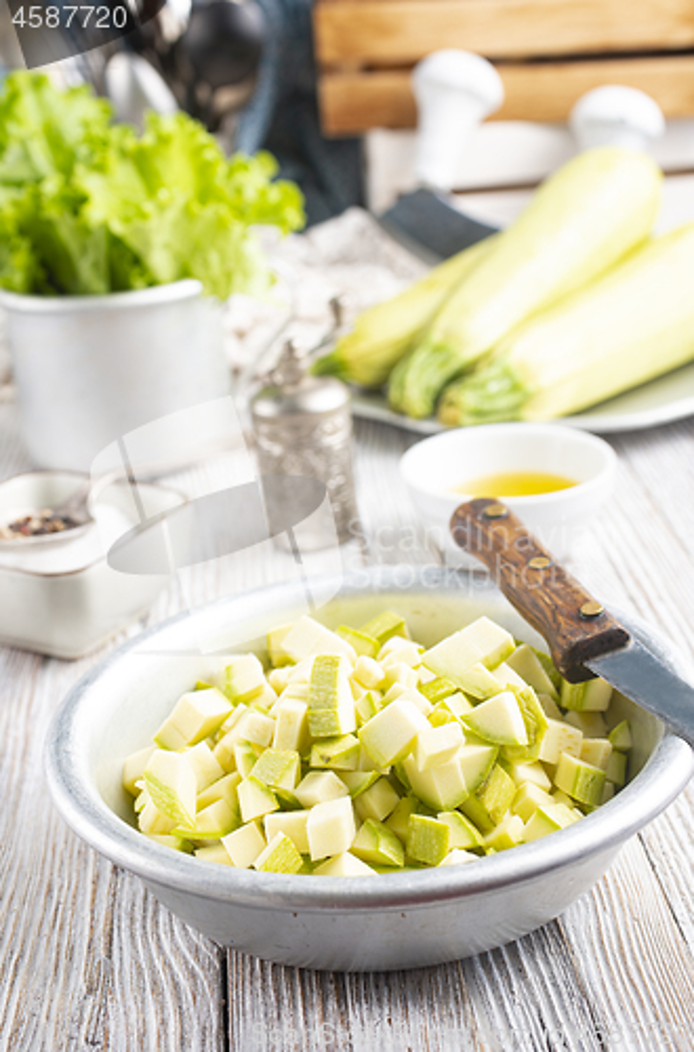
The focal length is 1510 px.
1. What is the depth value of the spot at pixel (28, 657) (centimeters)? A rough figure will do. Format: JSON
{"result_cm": 72}
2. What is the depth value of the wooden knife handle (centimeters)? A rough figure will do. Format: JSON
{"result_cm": 59}
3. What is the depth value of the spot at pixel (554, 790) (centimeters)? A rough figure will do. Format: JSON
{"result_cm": 56}
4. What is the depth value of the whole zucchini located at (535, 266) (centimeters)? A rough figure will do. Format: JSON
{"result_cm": 93}
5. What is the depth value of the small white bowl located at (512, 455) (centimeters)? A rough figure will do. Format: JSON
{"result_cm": 80}
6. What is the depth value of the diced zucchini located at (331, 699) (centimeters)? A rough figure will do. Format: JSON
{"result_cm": 54}
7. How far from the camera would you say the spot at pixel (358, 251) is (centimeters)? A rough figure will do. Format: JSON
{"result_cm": 115}
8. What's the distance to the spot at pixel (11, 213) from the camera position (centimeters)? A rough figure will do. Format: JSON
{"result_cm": 83}
